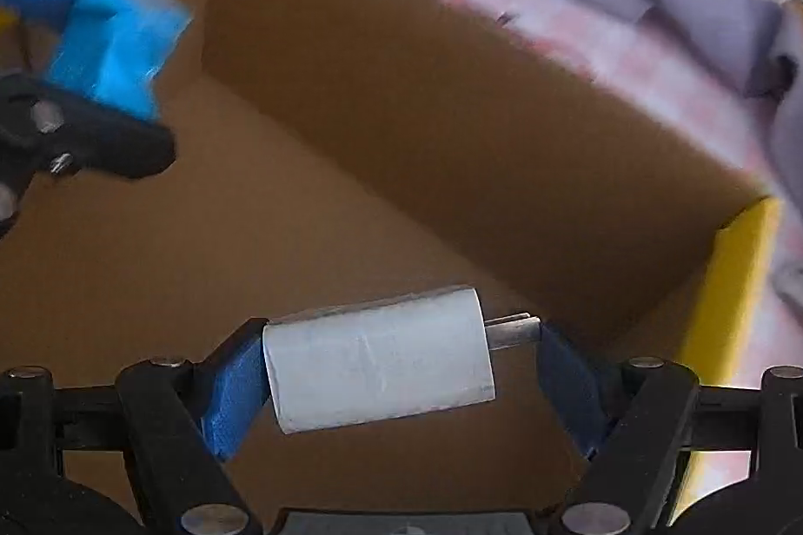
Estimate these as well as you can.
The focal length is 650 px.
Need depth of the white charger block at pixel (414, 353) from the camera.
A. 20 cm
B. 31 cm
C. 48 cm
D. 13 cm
D
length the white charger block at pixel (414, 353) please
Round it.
4 cm.
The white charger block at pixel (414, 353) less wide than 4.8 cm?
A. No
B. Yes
B
